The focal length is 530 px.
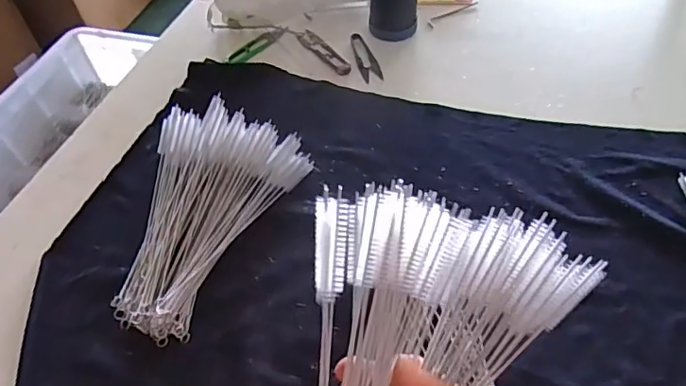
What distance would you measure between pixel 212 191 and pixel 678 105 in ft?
1.869

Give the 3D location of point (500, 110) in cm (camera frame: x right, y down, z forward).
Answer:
(19.5, -10.2, 65.9)

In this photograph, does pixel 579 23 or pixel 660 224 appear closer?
pixel 660 224

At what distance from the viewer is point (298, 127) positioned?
2.132 feet

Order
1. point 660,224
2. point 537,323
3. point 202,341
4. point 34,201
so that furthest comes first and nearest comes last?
point 34,201
point 660,224
point 202,341
point 537,323

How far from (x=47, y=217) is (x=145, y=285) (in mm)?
170

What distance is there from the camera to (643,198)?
56.8cm

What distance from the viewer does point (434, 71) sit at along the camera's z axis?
2.338 ft

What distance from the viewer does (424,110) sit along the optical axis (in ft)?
2.206

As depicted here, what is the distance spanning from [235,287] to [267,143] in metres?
0.166

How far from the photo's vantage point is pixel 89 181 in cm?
61.4

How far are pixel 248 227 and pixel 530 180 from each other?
1.008ft

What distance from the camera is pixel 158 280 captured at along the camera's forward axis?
1.671ft

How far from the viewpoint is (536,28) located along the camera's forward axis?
2.461 ft

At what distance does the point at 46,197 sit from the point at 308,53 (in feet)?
1.240

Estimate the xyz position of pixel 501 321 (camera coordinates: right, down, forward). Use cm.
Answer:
(10.2, 8.2, 34.3)

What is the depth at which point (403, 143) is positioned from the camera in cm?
63.6

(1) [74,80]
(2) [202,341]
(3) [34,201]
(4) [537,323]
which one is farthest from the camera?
(1) [74,80]

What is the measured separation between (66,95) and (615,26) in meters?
1.079

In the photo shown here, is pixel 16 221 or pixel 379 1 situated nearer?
pixel 16 221

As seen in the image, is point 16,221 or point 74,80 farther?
point 74,80

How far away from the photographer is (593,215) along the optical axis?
1.798 feet

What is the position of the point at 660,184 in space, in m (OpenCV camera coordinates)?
(0.344, -0.010, 0.576)
